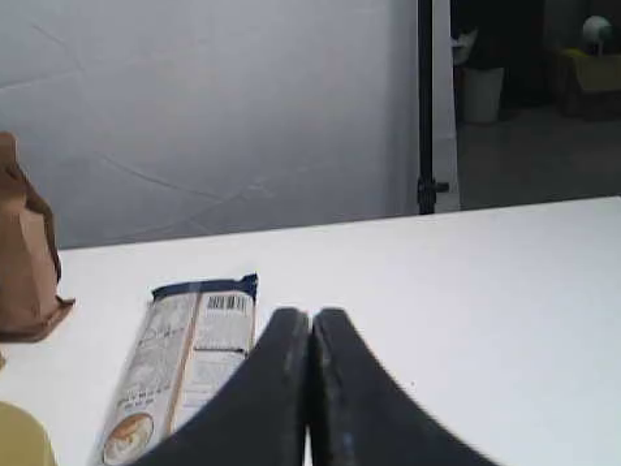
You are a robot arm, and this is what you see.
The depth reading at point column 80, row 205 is 37.0 inches.
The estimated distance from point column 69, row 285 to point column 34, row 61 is 15.3 inches.
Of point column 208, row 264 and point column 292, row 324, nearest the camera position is point column 292, row 324.
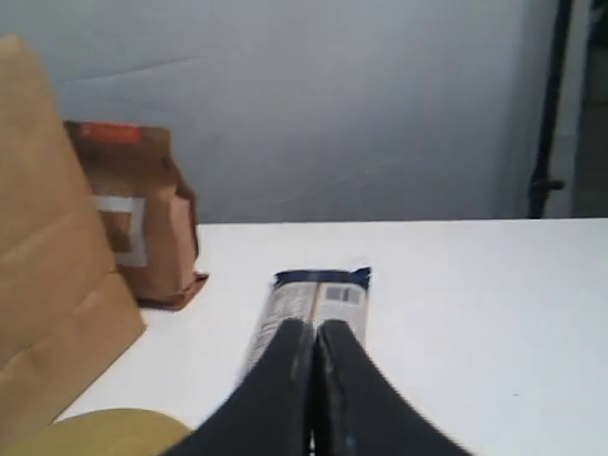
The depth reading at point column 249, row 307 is 22.6 inches.
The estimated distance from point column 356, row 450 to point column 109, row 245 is 21.0 inches.
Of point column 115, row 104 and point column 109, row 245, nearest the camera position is point column 109, row 245.
